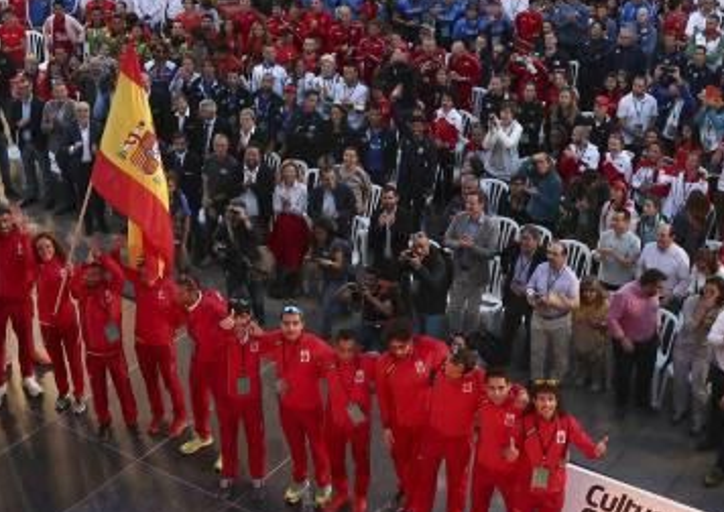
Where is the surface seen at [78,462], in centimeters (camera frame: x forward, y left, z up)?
(1077, 219, -160)

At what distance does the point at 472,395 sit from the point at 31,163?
25.2 ft

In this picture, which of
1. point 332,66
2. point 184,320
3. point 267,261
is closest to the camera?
point 184,320

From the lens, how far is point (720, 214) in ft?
43.7

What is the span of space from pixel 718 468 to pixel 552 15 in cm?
767

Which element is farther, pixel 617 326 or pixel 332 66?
pixel 332 66

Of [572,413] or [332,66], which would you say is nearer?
[572,413]

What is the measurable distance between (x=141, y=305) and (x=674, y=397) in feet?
14.1

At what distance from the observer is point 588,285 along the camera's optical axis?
37.0 feet

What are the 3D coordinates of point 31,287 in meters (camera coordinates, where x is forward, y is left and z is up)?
(10.90, 2.58, -0.25)

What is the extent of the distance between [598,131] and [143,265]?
5.51 metres

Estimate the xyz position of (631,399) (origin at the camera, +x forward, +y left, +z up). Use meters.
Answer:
(11.39, -2.19, -1.17)

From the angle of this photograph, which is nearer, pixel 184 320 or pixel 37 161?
pixel 184 320

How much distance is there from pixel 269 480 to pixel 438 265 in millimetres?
2248

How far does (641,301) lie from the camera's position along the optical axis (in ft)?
35.6

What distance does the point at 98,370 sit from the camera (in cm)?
1071

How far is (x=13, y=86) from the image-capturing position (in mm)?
15032

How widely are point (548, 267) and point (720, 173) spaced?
3000 mm

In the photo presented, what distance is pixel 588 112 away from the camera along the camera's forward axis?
15264 millimetres

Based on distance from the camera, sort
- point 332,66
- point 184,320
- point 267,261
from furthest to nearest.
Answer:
point 332,66, point 267,261, point 184,320

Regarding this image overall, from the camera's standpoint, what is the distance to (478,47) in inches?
635

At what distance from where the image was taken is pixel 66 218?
49.2 feet

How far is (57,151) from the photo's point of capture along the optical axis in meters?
14.6
